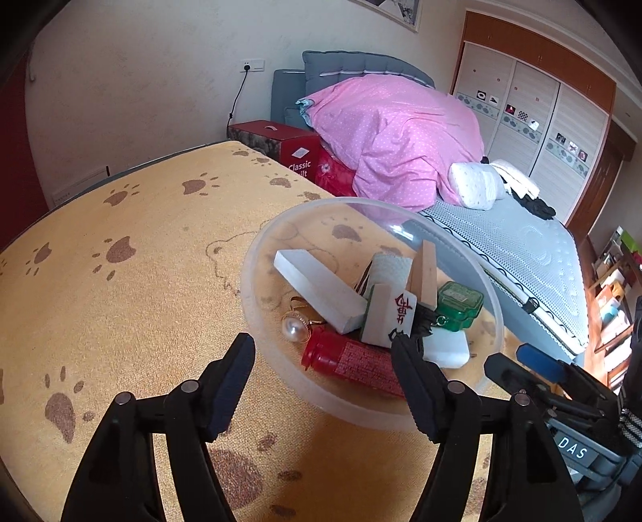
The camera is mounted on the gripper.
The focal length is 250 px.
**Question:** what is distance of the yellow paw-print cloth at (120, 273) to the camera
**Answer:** The yellow paw-print cloth at (120, 273) sits about 7.1 in away.

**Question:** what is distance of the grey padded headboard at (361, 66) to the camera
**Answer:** I'd say 51.0 in.

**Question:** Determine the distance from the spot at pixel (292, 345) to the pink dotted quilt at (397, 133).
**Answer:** Approximately 41.4 in.

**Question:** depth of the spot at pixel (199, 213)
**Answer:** I'd estimate 10.1 in.

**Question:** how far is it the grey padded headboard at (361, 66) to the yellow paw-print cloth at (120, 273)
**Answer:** They're about 75.3 in apart.

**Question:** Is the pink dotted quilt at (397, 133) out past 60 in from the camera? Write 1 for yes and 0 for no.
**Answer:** 0

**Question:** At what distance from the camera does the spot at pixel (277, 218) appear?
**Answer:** It's about 8.3 in away.

